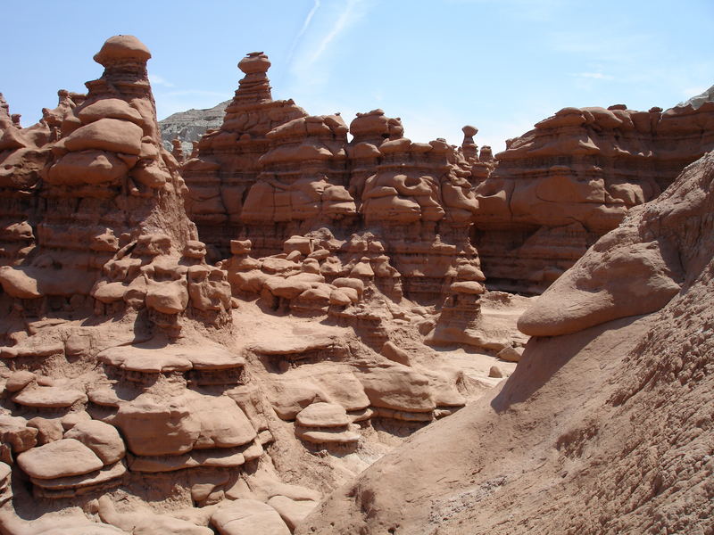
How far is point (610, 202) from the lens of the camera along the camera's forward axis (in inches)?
799

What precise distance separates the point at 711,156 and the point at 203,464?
5668 mm

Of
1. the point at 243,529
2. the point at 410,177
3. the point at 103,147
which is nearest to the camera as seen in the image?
the point at 243,529

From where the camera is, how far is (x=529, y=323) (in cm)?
499

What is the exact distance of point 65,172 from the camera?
407 inches

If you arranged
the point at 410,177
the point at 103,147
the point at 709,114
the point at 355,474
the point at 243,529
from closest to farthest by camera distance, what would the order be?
the point at 243,529, the point at 355,474, the point at 103,147, the point at 410,177, the point at 709,114

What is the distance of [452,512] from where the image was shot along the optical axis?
14.5 feet

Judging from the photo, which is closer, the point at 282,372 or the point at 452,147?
the point at 282,372

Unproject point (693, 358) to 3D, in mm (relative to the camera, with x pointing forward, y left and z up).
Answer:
(3283, -1586, -428)

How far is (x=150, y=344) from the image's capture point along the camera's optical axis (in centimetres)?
852

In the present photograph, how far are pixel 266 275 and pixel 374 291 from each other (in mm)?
3829

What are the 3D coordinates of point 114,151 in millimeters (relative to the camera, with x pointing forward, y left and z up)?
(10492, 3655, 1757)

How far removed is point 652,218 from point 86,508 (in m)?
5.68

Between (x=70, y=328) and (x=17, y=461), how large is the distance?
248 centimetres

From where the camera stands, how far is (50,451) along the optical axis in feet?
22.3

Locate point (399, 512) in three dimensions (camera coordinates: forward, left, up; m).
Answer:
(4.71, -0.29, -1.66)

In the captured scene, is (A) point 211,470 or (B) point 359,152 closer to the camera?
(A) point 211,470

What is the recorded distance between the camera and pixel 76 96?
13.9 m

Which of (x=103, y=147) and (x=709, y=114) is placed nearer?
(x=103, y=147)

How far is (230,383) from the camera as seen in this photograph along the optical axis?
8.37 m

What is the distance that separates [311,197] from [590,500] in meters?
15.6

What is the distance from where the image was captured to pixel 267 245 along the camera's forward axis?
19.3 m

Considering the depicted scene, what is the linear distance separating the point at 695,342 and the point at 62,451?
585 cm
